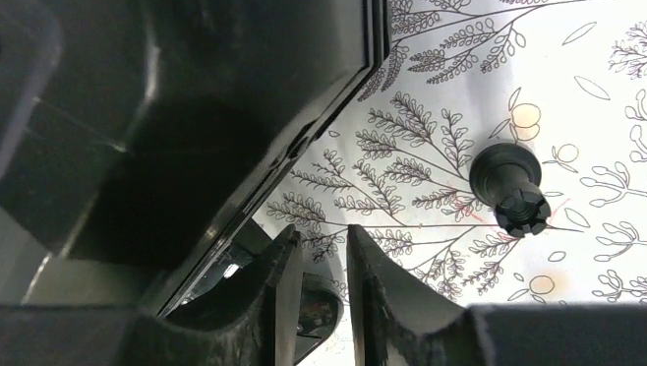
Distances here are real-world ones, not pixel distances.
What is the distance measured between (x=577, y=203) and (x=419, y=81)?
0.240 ft

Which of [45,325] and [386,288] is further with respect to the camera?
[386,288]

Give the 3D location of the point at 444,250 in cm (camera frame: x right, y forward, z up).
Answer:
(4.9, 17.2, -2.7)

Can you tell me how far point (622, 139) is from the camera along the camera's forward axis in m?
0.143

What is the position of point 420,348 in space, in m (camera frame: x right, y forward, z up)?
(0.011, 0.046, -0.018)

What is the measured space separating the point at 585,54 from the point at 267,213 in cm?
13.0

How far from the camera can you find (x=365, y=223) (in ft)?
0.574

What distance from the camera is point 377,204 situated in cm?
17.1

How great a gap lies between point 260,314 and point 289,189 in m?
0.102

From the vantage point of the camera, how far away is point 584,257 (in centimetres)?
16.0

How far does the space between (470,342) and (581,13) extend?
0.136 metres

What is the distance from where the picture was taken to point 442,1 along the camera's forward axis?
0.458 ft

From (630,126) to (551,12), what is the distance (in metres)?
0.047

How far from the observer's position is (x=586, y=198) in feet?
0.499

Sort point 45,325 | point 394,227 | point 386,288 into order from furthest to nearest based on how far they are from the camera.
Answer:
point 394,227
point 386,288
point 45,325

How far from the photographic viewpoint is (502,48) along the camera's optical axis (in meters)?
0.141

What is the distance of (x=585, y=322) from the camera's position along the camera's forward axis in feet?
0.108

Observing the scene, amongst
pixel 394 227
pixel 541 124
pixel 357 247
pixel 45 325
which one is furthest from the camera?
pixel 394 227

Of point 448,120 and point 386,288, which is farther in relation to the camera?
point 448,120

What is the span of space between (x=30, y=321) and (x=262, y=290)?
5.6cm

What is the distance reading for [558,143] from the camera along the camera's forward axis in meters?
0.148

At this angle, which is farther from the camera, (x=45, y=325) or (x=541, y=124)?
(x=541, y=124)

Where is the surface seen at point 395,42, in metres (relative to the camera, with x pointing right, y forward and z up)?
(0.025, 0.147, 0.049)
